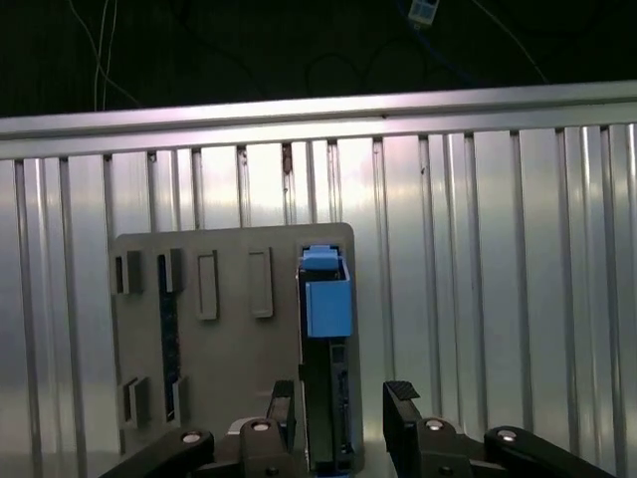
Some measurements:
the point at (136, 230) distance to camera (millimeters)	348
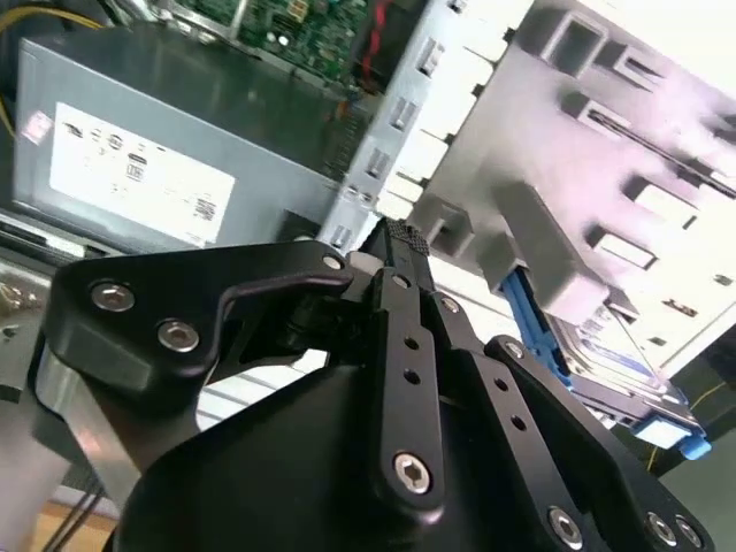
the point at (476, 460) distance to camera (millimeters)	80
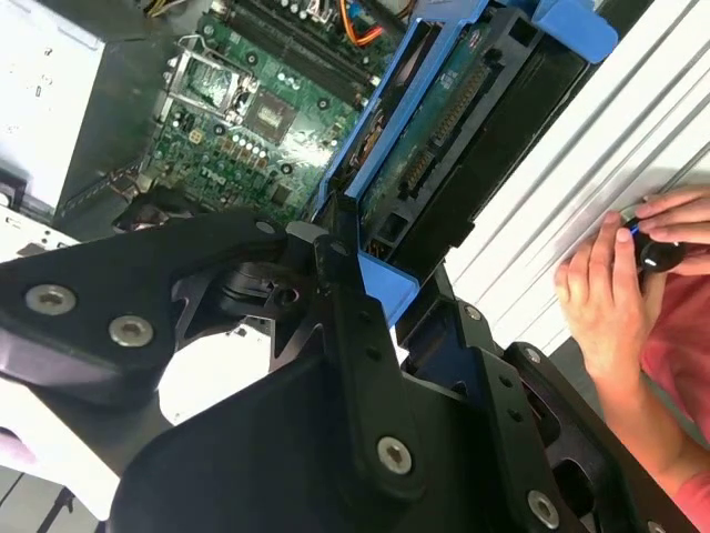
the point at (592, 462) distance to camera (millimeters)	92
